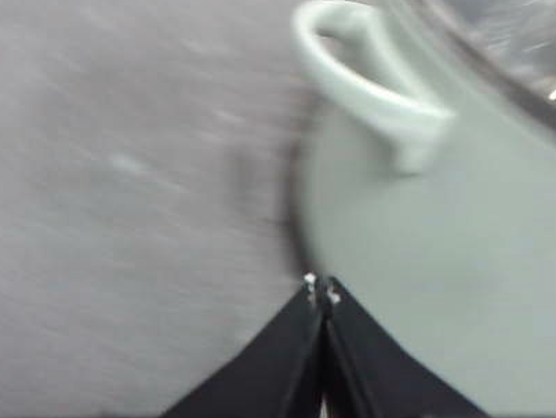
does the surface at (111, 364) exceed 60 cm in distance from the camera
No

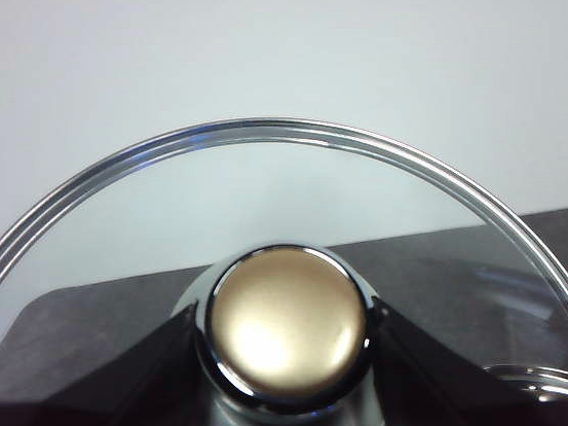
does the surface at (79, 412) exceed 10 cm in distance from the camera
No

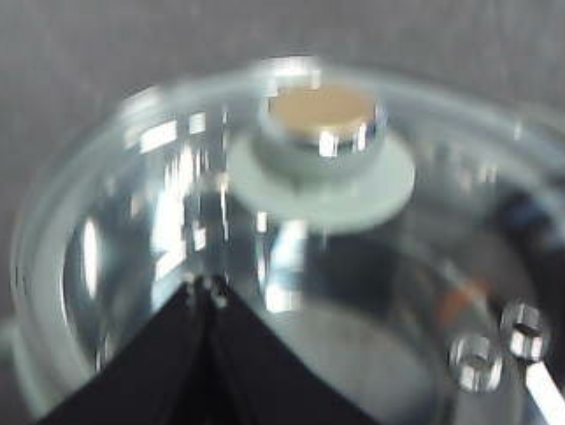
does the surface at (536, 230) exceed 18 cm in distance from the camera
Yes

